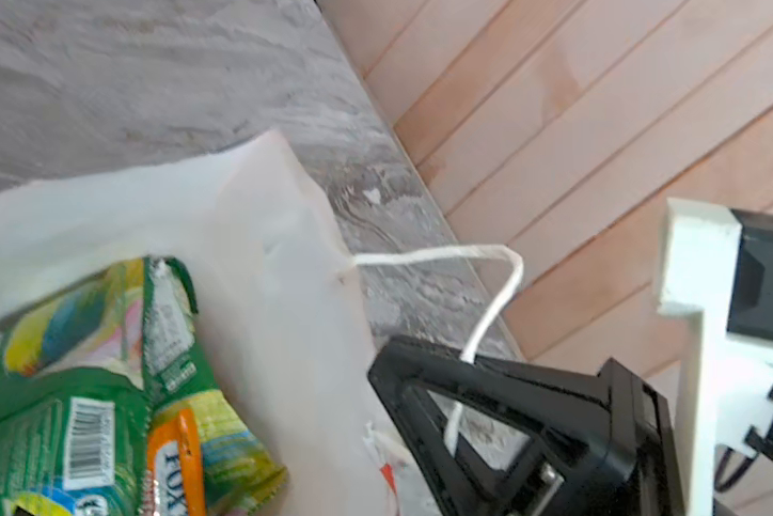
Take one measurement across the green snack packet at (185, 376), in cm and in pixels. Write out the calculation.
Physical size ≈ 11.4 cm
Edges: (145, 295), (251, 512)
Apparent size = √((251 − 145)² + (512 − 295)²) = 242 px
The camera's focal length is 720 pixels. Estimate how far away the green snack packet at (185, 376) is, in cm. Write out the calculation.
Depth = focal length × physical size ÷ apparent size = 720 × 11.4 ÷ 242 = 33.9 cm
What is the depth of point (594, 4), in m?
0.716
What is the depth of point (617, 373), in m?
0.269
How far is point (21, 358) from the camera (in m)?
0.335
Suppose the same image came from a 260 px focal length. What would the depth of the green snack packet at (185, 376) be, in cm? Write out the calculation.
Depth = focal length × physical size ÷ apparent size = 260 × 11.4 ÷ 242 = 12.2 cm
